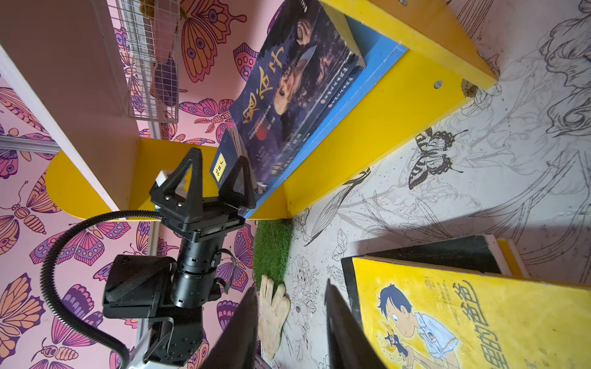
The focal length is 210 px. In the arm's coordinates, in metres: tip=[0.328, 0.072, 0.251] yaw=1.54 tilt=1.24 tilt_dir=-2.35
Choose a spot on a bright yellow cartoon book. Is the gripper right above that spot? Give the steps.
Bright yellow cartoon book: pixel (444, 317)
Going straight down, the gripper lands at: (503, 265)
Offset right in the picture ~ -0.047 m
Offset up in the picture ~ -0.050 m
Picture right, in the arm's axes = (cos(yaw), sin(yaw)) = (cos(1.54), sin(1.54)) = (0.031, 1.000)
Picture up, in the arm's axes = (-sin(yaw), cos(yaw)) = (-1.000, 0.031)
Move = offset right * picture right + offset up * picture up = -0.047 * (0.031, 1.000) + (-0.050) * (-1.000, 0.031) = (0.049, -0.049) m
New position = tip + move = (0.328, 0.072) + (0.049, -0.049) = (0.377, 0.023) m
Distance to move = sqrt(0.049**2 + (-0.049)**2) = 0.069 m
Lined up (within 0.02 m)? 0.069 >= 0.02, so no
